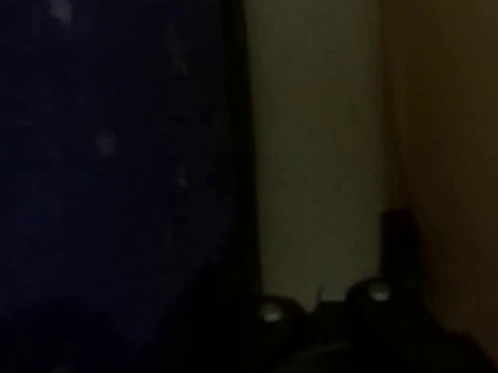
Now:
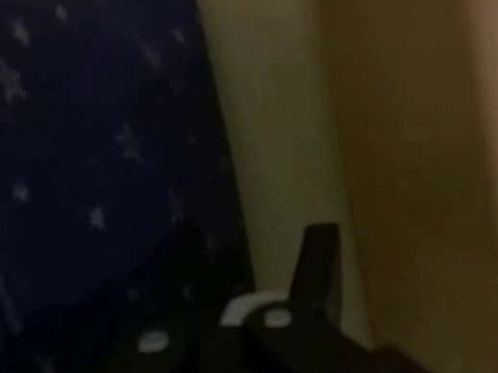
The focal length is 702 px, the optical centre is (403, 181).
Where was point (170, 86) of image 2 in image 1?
out of view
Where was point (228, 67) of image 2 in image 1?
out of view
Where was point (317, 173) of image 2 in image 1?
[341, 87]
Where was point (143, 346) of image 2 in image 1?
on the gripper
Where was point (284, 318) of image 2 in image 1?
on the gripper
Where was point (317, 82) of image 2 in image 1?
out of view
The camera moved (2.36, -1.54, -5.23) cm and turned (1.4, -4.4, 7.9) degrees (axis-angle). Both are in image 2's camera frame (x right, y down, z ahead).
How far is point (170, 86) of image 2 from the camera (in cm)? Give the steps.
In image 1: out of view, so can't triangulate
Depth: about 18.4 cm
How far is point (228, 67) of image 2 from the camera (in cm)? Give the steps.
In image 1: out of view, so can't triangulate
Depth: about 22.6 cm
